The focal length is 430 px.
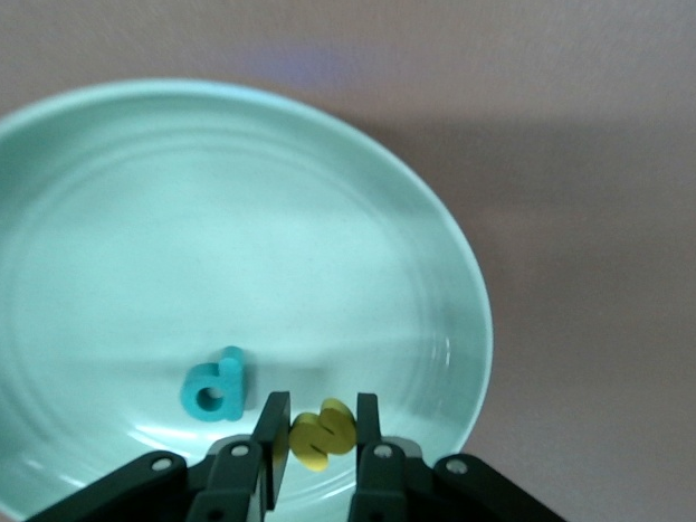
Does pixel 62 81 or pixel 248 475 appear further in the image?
pixel 62 81

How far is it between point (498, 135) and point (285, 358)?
11.4 centimetres

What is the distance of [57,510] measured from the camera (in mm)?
97

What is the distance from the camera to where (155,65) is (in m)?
0.134

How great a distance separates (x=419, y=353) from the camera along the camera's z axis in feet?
0.544

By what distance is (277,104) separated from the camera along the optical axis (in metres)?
0.116

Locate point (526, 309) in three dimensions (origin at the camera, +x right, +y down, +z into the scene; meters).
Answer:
(0.073, 0.020, 0.176)

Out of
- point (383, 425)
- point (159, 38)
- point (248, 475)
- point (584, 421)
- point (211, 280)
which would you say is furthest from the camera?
point (584, 421)

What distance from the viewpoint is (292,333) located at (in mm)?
166

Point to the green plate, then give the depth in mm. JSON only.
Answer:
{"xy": [217, 217], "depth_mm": 146}

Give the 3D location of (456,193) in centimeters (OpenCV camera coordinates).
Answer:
(3.9, -2.4, 15.6)

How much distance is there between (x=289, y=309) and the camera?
16.2 centimetres

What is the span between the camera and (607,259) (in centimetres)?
17.0

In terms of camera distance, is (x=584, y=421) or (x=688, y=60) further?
(x=584, y=421)

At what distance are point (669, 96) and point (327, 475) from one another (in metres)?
0.198

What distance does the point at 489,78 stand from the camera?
14.2 centimetres

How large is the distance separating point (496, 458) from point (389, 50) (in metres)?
0.186

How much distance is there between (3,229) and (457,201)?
151mm
